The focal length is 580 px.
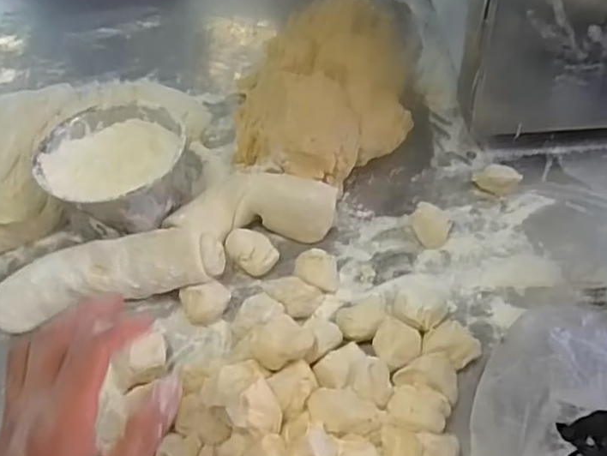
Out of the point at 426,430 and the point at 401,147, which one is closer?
the point at 426,430

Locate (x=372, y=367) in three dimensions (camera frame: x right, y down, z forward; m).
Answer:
(0.057, 0.115, 0.480)

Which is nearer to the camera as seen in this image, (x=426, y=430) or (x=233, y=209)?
(x=426, y=430)

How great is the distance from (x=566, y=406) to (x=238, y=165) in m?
0.427

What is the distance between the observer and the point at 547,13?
21.95 inches

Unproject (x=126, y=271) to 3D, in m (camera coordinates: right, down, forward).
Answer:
(-0.169, 0.041, 0.553)

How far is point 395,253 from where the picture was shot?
0.598 m

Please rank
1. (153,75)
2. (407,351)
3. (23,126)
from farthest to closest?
(153,75) → (23,126) → (407,351)

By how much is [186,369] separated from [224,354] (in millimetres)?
46

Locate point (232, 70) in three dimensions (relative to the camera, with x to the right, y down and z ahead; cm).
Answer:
(-10.5, -23.3, 85.2)

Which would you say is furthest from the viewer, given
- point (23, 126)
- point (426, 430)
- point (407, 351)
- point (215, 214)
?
point (23, 126)

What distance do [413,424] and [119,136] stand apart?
1.466 ft

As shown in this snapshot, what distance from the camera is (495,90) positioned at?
2.069 ft

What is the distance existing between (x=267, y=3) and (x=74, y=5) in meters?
0.339

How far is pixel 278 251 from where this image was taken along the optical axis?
601 mm

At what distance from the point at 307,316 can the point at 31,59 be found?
0.659m

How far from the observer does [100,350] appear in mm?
333

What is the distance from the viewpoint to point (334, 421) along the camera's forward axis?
430 mm

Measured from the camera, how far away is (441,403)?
1.535 ft

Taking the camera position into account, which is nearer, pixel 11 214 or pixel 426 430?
pixel 426 430

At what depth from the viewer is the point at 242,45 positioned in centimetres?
89.0

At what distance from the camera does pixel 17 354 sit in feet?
1.150

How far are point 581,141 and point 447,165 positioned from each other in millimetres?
172
